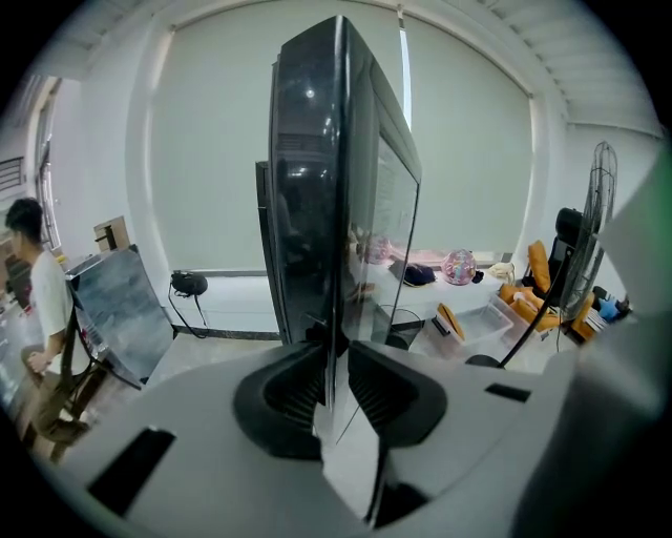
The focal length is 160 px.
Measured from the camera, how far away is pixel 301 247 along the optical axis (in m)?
0.096

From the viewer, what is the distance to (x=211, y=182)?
729 mm

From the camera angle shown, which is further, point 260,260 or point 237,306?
point 260,260

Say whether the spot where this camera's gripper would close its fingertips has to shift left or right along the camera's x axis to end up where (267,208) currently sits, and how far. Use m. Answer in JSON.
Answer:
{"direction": "left", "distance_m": 0.171}

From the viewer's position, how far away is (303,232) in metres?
0.094

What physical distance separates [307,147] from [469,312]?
5.549 ft

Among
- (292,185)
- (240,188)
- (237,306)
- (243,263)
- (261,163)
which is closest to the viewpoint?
(292,185)

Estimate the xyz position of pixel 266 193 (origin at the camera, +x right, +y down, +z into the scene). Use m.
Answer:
(-0.163, -0.166, 0.328)

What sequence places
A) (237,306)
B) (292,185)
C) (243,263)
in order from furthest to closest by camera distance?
(243,263) → (237,306) → (292,185)

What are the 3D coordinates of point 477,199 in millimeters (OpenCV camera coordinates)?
(1130, -537, 965)

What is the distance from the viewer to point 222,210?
0.820m

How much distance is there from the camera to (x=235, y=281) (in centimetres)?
105.0

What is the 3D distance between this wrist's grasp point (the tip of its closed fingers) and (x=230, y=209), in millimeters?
1050

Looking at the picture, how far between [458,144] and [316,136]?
1357mm

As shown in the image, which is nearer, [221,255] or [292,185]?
[292,185]

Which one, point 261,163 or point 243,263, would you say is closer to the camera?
point 261,163

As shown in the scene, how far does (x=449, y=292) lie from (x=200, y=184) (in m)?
1.841

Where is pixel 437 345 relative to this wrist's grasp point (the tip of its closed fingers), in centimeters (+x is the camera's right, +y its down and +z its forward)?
(68.8, 49.8, 80.8)

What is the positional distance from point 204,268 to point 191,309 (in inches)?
12.41

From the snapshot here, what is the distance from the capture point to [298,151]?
0.078 meters

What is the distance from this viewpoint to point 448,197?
94.1 centimetres

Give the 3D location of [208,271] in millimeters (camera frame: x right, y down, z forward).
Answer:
(-998, 46, 1030)

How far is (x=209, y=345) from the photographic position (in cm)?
92.1

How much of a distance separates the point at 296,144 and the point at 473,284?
1565mm

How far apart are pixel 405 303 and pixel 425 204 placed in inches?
26.99

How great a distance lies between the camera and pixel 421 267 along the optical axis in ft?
3.450

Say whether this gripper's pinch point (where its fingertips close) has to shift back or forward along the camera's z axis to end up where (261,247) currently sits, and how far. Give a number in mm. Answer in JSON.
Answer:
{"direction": "forward", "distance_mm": 874}
